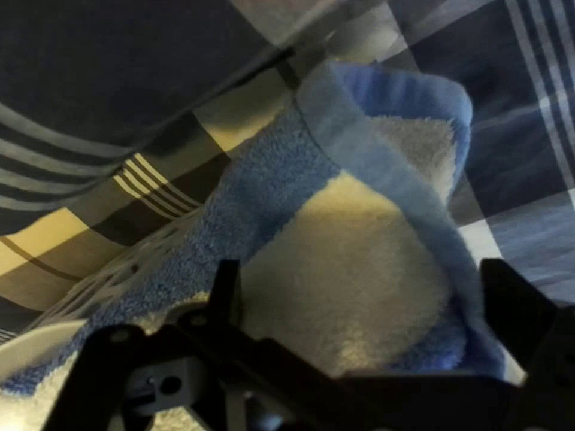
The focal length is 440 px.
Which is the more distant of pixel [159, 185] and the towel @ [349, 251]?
pixel [159, 185]
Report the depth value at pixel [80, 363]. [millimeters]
97 mm
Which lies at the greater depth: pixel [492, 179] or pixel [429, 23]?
pixel [492, 179]
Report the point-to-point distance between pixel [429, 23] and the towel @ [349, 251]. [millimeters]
205 mm
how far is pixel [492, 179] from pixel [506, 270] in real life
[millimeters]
219 mm
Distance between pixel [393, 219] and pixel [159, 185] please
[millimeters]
266 mm
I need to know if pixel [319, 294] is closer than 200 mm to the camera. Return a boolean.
true
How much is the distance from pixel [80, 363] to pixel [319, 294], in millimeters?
78 mm
